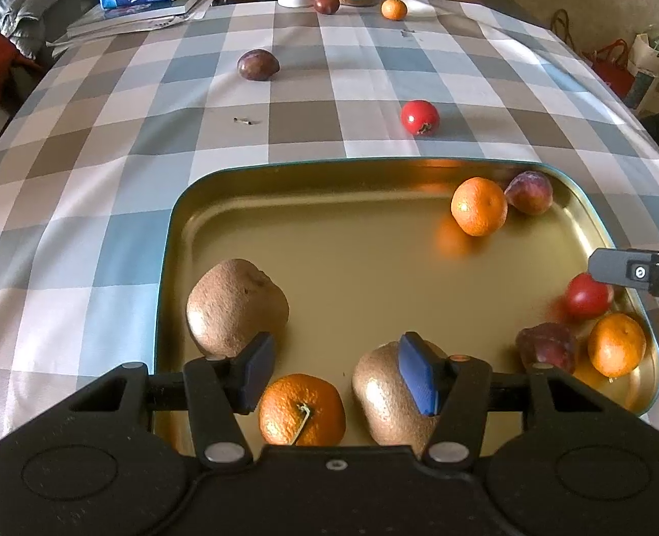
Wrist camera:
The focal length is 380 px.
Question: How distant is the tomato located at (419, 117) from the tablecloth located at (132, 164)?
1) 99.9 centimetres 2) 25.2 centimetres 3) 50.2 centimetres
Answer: 2

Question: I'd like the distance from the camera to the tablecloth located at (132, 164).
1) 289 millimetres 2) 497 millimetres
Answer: 1

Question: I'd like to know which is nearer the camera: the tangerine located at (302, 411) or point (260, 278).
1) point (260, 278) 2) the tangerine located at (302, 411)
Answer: 2

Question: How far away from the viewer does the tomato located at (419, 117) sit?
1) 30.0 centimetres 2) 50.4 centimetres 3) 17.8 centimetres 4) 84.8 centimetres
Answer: 1

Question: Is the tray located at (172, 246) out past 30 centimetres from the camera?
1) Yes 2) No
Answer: 2

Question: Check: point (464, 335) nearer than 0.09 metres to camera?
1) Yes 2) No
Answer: 2

